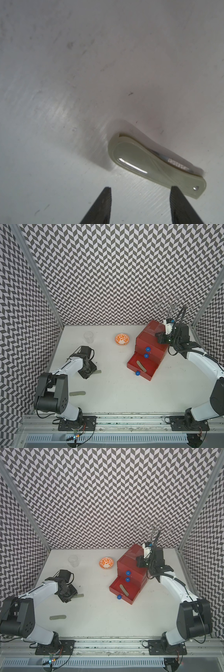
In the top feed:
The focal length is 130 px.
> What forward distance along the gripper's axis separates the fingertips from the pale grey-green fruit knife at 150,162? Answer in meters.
about 0.013 m
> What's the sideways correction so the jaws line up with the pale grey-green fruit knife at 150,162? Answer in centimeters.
1.6 cm right
